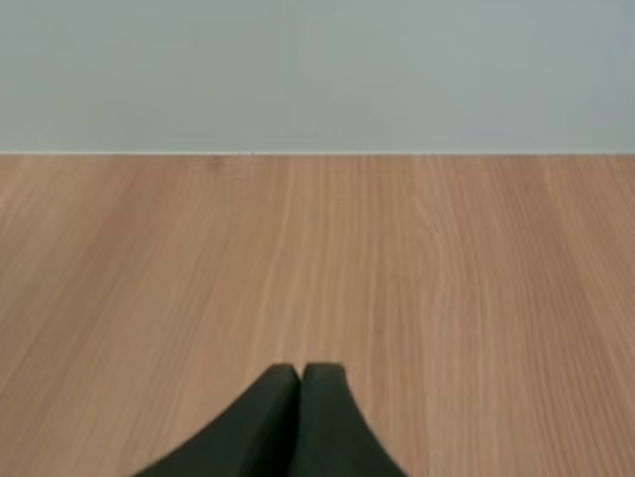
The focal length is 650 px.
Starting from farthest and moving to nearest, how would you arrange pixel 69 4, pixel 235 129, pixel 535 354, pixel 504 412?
pixel 235 129 → pixel 69 4 → pixel 535 354 → pixel 504 412

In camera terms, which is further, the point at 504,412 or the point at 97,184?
the point at 97,184

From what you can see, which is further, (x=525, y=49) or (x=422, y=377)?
(x=525, y=49)

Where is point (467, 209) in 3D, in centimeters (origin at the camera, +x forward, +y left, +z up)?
(37.7, -8.9, 1.7)

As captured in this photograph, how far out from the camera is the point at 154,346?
1.005 feet

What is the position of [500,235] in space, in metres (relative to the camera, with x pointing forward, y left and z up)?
(0.355, -0.103, 0.001)

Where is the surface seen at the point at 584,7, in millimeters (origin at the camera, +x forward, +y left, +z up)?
(359, -156, 135)

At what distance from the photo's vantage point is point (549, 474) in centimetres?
23.8

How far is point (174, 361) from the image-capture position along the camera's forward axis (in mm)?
298

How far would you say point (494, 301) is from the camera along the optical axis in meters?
0.314

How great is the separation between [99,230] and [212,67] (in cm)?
12.0

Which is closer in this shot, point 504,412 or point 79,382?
point 504,412

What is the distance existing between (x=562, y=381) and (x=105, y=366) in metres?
0.201

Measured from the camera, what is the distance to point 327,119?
420 millimetres

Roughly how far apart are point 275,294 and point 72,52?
0.682 ft

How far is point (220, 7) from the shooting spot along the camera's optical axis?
38.0cm

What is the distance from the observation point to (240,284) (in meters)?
0.337

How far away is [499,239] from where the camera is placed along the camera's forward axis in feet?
1.155

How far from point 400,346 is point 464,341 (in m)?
0.029

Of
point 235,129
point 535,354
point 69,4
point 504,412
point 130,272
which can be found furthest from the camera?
point 235,129

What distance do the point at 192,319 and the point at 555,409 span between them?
0.171m

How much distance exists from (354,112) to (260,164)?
7.1 centimetres

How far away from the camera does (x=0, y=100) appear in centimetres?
43.4
